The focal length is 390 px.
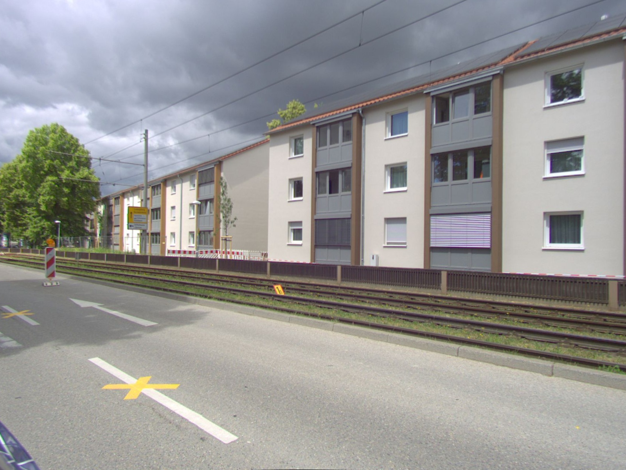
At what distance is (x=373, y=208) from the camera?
2010 centimetres

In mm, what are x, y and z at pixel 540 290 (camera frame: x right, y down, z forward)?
(5750, 1354, 10007)

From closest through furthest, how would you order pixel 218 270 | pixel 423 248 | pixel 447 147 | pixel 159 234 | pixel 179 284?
1. pixel 179 284
2. pixel 447 147
3. pixel 423 248
4. pixel 218 270
5. pixel 159 234

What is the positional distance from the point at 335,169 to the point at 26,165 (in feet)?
164

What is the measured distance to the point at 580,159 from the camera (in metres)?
14.4

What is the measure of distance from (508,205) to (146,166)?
25997 mm

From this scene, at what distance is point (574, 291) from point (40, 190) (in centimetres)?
5912

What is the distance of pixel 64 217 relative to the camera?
54243mm

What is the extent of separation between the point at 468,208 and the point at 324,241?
8129 mm

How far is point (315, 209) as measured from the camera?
876 inches

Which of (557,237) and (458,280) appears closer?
(458,280)

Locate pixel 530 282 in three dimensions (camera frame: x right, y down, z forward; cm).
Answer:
(560, 118, 1018)

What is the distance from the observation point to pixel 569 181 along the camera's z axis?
14390mm

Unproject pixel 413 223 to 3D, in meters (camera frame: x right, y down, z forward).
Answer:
(4.75, -0.54, 18.54)

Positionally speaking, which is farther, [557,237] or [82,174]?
[82,174]

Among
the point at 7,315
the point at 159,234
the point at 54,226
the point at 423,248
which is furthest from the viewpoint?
the point at 54,226

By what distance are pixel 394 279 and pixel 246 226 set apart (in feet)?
71.7

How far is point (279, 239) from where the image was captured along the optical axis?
2489 cm

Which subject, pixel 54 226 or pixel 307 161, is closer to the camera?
pixel 307 161

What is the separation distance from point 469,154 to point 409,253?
5.10 metres

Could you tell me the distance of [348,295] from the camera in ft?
36.2

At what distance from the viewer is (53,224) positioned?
51.9 meters

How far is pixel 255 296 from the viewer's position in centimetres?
1138
